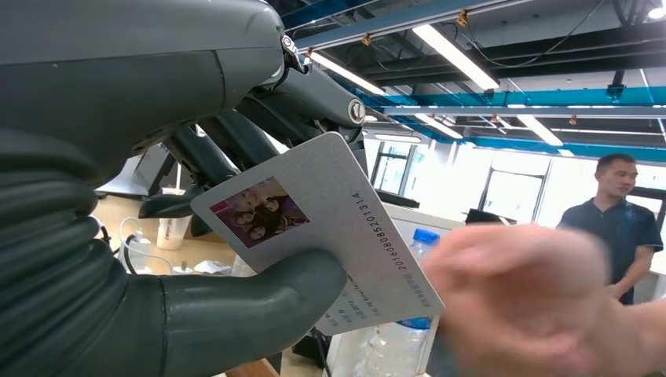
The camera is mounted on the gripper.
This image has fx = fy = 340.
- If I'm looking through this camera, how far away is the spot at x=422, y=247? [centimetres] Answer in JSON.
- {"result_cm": 38}
